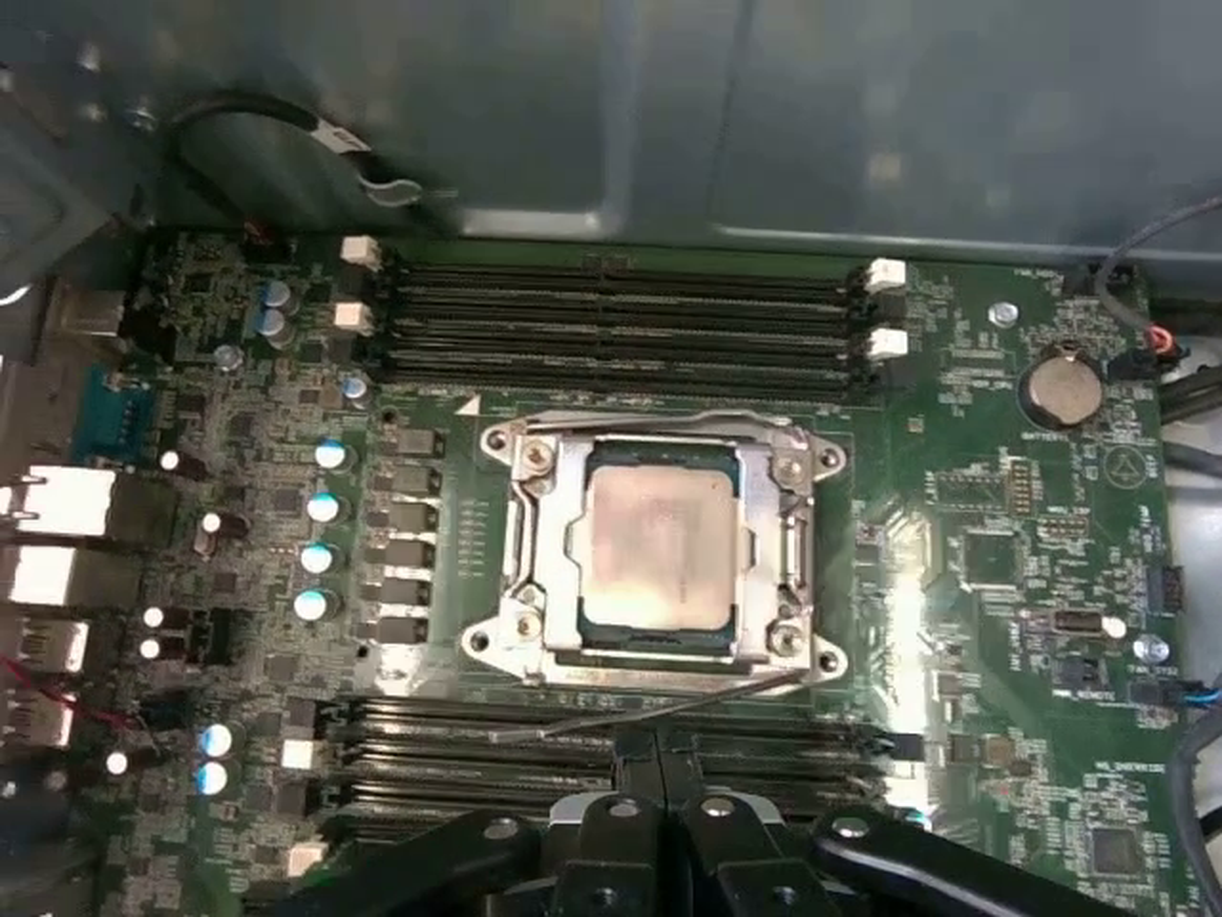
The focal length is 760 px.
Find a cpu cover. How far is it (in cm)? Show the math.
Location: (539, 556)
Opposite edges: (505, 551), (812, 551)
Span in pixels = 812 - 505 = 307 px
True span ≈ 8.3 cm
Depth = focal length × true span / span in pixels = 760 × 8.3 / 307 = 20.5 cm
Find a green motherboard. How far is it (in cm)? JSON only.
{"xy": [993, 478], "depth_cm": 21.3}
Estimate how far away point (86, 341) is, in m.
0.202
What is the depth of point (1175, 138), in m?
0.170
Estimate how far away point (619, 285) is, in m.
0.222
